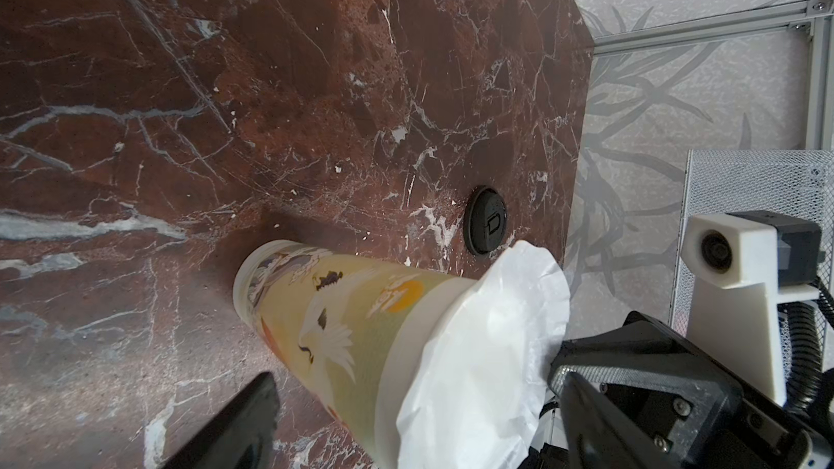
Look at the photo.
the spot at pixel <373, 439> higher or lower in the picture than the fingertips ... lower
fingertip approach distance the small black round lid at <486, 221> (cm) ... 31
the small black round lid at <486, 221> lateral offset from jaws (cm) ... 9 right
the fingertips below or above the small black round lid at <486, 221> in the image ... below
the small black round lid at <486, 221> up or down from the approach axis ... down
